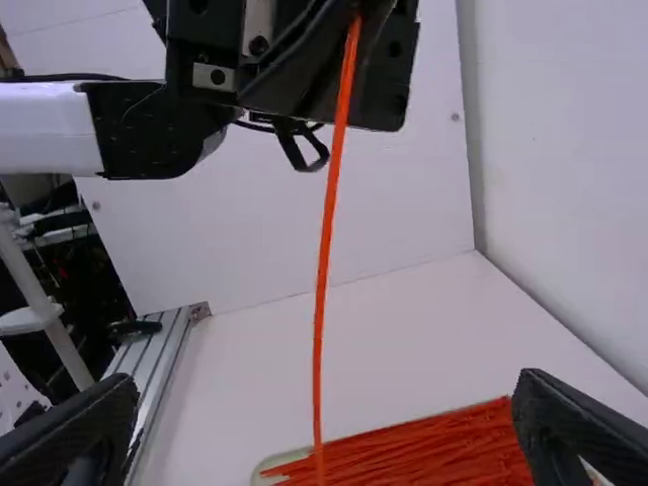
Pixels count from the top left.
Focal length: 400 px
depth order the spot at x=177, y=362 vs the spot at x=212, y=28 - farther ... the spot at x=177, y=362
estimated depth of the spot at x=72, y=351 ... 115.4cm
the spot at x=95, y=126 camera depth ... 23.0cm
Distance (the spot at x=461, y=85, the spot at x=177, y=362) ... 76.3cm
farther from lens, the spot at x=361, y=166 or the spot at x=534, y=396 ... the spot at x=361, y=166
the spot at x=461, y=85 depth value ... 77.4cm
